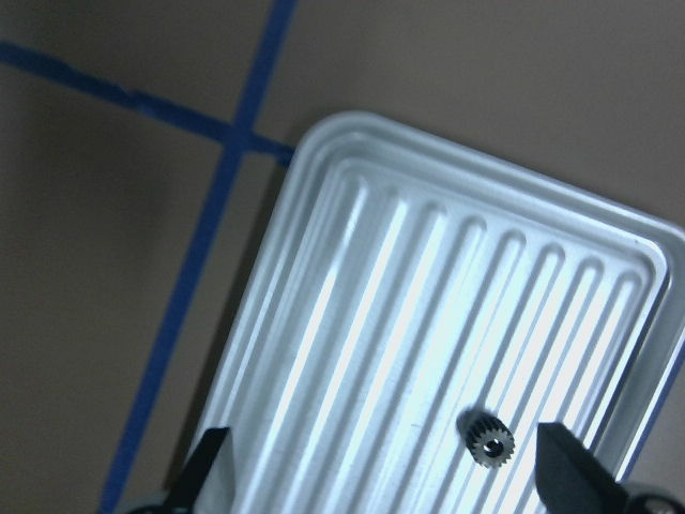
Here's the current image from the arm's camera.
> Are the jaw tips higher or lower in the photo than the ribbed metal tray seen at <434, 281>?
lower
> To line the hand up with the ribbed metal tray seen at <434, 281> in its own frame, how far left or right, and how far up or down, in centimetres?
right: 3.1 centimetres / up: 3.7 centimetres
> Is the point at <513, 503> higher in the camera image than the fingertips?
no
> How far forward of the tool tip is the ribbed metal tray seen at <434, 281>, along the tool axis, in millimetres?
around 84 millimetres
